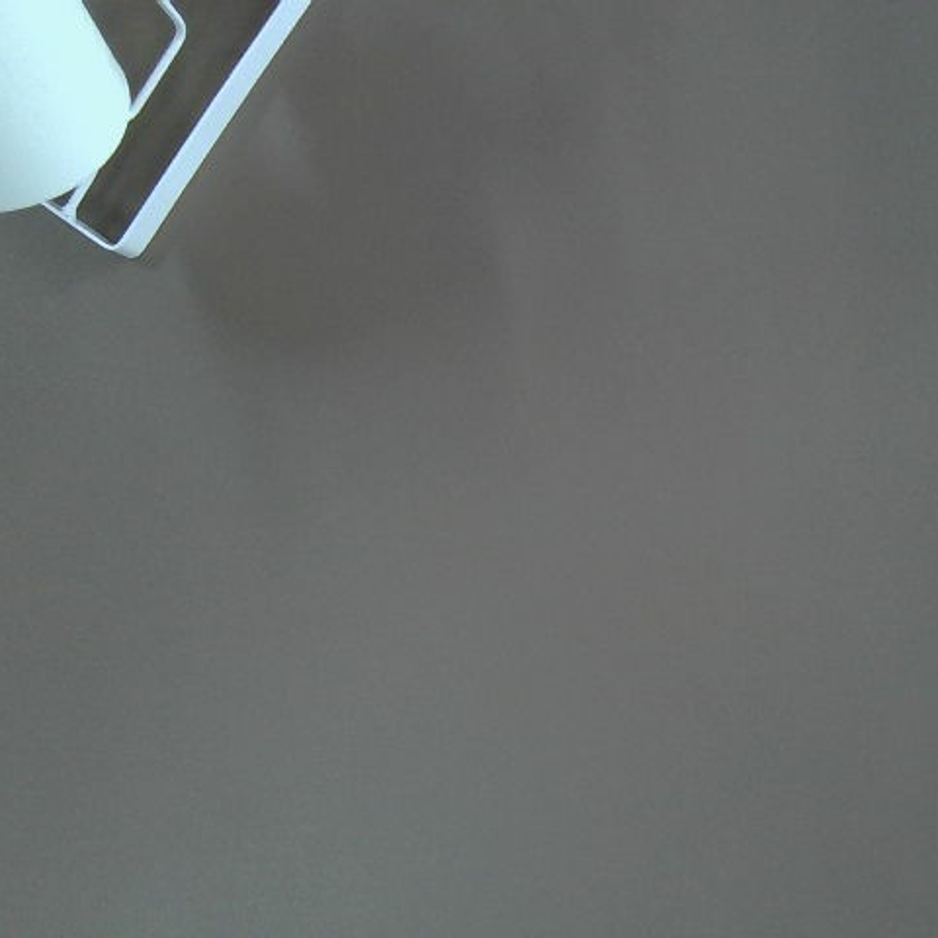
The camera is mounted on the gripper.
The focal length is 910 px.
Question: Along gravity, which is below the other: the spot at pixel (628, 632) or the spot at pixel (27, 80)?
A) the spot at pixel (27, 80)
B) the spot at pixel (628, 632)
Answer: B

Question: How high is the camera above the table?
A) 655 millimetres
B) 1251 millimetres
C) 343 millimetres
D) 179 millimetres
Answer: C

